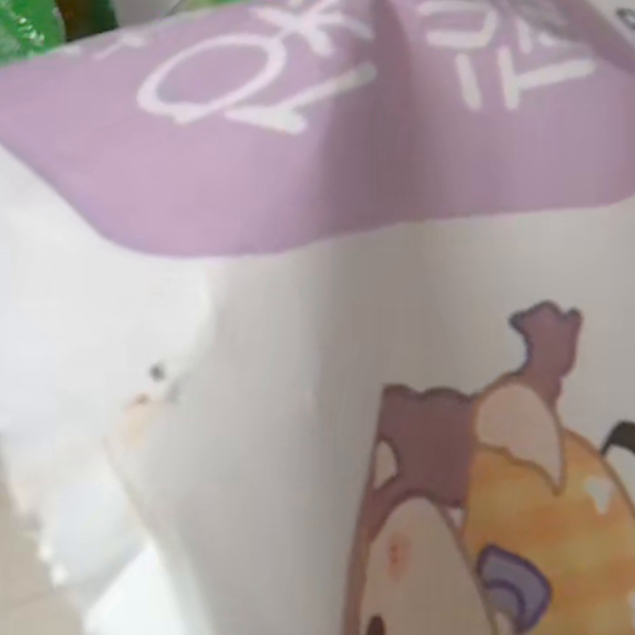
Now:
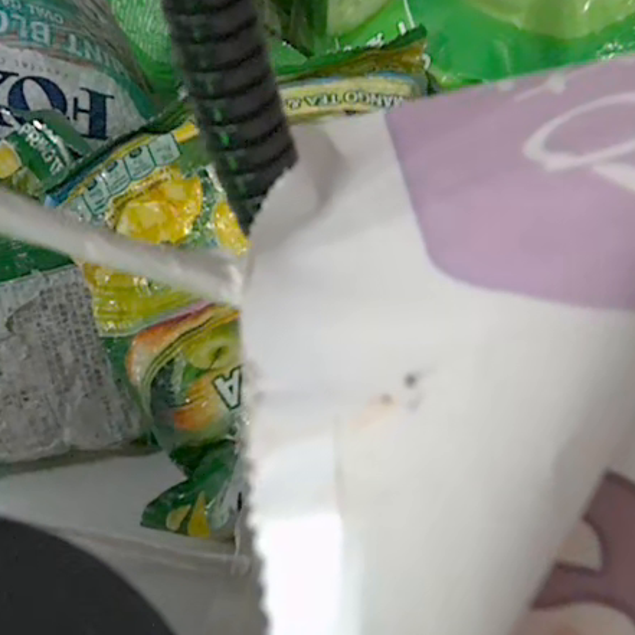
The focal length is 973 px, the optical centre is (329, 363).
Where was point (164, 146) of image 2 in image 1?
out of view
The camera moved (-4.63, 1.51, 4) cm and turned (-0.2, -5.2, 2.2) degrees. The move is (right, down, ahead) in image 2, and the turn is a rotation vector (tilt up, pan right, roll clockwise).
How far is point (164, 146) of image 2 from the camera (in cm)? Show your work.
Match in image 1: out of view, so can't triangulate
Estimated depth ≈ 30.0 cm
